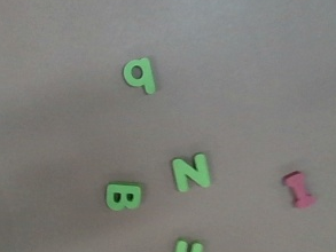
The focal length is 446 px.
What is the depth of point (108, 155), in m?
0.409
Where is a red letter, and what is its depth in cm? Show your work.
Pixel: (301, 189)
Endpoints: (291, 173), (308, 206)
Span in pixels = sqrt((308 - 291)^2 + (206 - 173)^2) = 37 px
Real span: about 3.4 cm
Distance = focal length * real span / span in pixels = 446 * 3.4 / 37 = 41.0 cm
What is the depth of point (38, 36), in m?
0.396
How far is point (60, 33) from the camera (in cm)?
39.5
